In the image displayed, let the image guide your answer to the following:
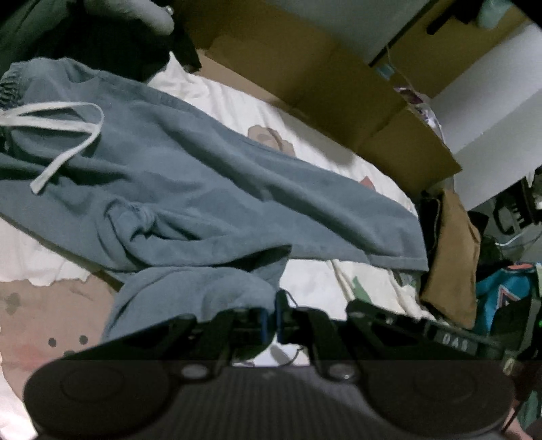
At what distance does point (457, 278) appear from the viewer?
0.500 m

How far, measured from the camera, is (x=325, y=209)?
427 millimetres

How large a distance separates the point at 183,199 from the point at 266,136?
23.8 centimetres

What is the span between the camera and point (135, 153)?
305mm

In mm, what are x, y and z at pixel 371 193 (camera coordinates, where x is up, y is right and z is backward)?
(98, 211, -481)

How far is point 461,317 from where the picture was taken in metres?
0.502

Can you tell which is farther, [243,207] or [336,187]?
[336,187]

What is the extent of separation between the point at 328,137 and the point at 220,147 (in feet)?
1.118

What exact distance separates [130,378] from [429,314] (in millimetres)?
639

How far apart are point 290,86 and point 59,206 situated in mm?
587

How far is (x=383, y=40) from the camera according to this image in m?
0.434

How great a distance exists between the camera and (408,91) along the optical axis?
499mm

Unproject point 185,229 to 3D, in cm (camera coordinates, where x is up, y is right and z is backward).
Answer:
(1.2, -10.0, -28.6)

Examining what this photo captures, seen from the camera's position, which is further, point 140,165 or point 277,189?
point 277,189

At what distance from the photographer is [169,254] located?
26.1cm

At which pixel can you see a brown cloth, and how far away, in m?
[454,257], 0.499 m

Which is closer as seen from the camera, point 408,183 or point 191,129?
point 191,129

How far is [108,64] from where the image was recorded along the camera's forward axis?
0.273 meters
